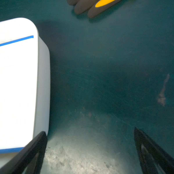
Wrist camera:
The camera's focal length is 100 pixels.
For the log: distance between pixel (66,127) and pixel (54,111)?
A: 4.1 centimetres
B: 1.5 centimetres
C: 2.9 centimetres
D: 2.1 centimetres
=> A
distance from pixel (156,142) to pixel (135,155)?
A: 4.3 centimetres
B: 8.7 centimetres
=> A
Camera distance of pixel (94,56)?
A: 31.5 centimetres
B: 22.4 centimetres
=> B
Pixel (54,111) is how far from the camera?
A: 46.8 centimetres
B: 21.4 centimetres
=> B
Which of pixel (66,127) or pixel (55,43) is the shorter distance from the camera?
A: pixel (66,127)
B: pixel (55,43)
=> A
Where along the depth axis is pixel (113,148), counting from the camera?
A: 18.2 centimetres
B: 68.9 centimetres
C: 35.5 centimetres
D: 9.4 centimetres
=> A
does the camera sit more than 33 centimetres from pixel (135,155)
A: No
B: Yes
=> A
